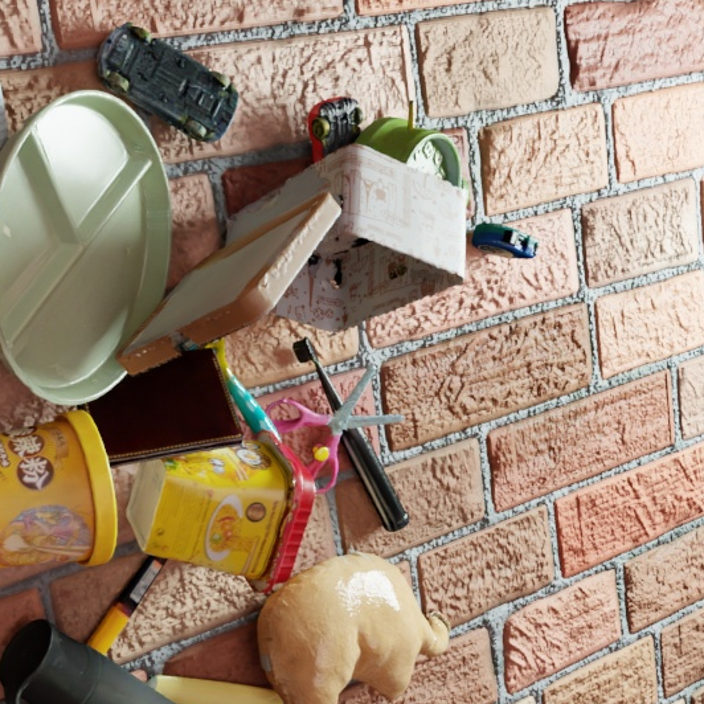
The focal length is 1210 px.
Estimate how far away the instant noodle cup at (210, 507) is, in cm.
98.9
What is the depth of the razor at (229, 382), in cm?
103.8
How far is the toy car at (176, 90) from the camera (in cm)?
96.6
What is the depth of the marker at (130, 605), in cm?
101.6
